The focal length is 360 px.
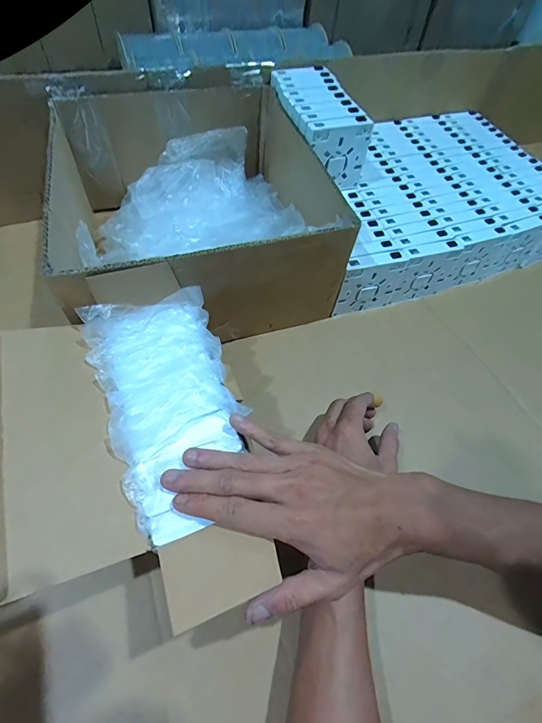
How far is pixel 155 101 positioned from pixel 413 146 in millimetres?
409

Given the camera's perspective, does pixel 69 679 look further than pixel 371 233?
No

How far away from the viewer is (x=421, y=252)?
1.520ft

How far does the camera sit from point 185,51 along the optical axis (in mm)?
2095

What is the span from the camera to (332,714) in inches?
9.10

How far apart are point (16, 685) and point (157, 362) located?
265 mm

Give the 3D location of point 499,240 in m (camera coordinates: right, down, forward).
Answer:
(0.315, -0.166, 0.501)

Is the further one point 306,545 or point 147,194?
point 147,194

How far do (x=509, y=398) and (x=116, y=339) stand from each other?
457 millimetres

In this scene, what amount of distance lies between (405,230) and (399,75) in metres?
0.344

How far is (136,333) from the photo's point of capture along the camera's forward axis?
0.333 m

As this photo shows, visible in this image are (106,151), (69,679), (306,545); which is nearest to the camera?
(306,545)

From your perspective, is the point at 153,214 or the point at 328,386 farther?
the point at 153,214

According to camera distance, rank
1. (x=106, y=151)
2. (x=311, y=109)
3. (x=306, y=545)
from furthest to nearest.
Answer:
1. (x=106, y=151)
2. (x=311, y=109)
3. (x=306, y=545)

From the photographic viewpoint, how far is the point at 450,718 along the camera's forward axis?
280 mm

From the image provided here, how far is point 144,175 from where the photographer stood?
54.8cm

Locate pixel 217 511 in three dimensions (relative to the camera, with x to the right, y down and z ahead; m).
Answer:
(-0.037, 0.104, 0.253)

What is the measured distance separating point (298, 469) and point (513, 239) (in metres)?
0.474

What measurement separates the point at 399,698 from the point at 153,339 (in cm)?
35.7

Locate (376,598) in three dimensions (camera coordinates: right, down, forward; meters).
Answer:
(0.093, 0.210, 0.321)

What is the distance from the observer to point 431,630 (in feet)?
1.014

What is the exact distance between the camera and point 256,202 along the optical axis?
1.870 feet

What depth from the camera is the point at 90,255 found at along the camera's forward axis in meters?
0.430
